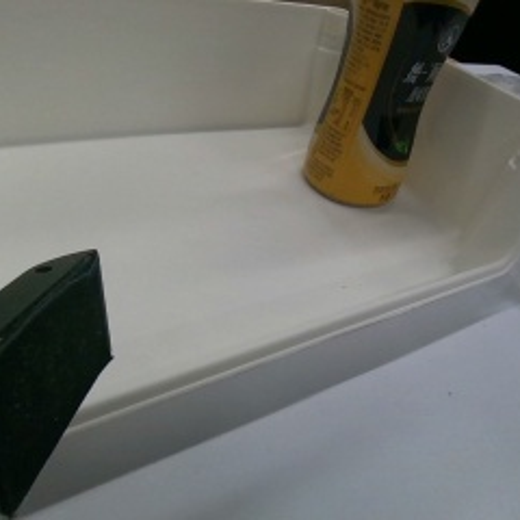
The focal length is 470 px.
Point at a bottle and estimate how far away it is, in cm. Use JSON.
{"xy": [404, 35], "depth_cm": 22.4}
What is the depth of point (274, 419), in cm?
16.3
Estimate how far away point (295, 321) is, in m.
0.200
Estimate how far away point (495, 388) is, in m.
0.191
